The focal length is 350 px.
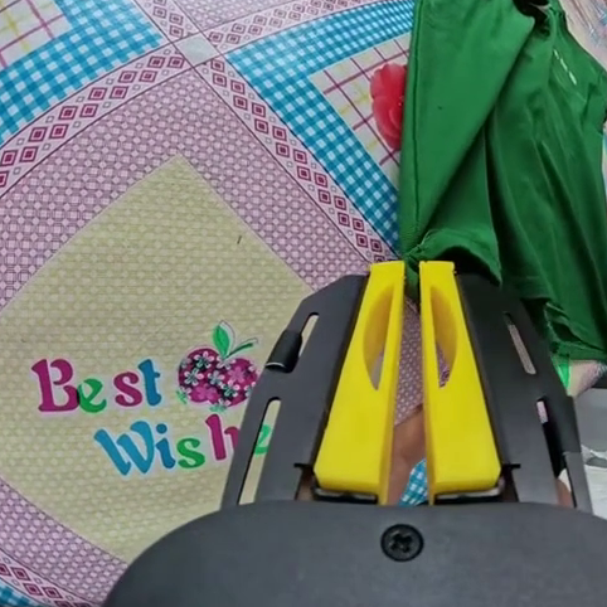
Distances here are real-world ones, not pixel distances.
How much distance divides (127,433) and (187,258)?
120 mm

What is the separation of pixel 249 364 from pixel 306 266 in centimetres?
8.4

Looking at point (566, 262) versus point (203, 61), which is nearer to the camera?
point (203, 61)

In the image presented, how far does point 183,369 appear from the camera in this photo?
23.6 cm

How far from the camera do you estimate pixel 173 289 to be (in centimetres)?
23.3

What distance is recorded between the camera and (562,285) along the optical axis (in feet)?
1.488

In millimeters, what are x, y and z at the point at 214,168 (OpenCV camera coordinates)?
(-68, -94, 245)

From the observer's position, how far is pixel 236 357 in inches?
9.87

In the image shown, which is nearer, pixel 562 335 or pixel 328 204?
pixel 328 204

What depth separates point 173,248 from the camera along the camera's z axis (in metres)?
0.234

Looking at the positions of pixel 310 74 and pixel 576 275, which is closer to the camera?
pixel 310 74

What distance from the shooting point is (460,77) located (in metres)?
0.340

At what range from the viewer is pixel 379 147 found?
0.996 feet

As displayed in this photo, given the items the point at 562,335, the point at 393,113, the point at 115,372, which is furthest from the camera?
the point at 562,335

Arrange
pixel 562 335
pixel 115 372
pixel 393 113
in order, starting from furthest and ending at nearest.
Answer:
pixel 562 335 > pixel 393 113 > pixel 115 372

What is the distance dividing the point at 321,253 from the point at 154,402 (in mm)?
162

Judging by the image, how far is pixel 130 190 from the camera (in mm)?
222

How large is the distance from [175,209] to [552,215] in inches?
20.56

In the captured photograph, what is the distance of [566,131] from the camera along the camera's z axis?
0.498 metres

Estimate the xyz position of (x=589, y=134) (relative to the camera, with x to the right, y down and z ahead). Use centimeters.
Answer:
(63.5, -39.6, 55.9)

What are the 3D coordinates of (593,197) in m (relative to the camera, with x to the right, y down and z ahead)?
(0.548, -0.205, 0.496)

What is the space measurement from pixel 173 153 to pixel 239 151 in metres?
0.049

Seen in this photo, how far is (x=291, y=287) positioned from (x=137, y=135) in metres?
0.155
